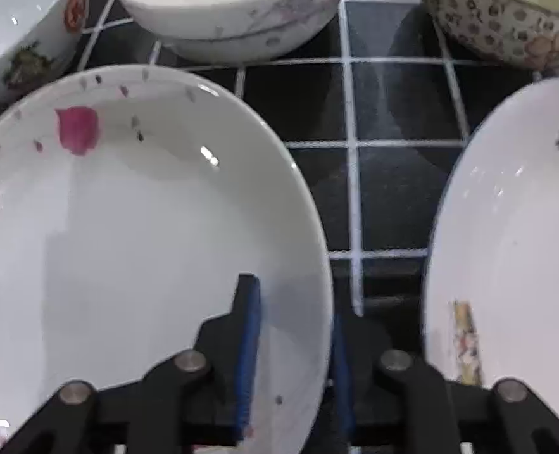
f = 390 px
So which is further, pixel x=370, y=149 or pixel x=143, y=364? Tell me briefly. That would be pixel x=370, y=149.
So which is further, pixel x=283, y=125 or pixel x=404, y=288? Tell me briefly. That would be pixel x=283, y=125.
So which is further, pixel x=421, y=403 or pixel x=533, y=52? Tell me briefly. That would be pixel x=533, y=52.
I want to know how far pixel x=404, y=293 is from the camera. (in mm) Tell me briefly. About 129 mm from the camera.
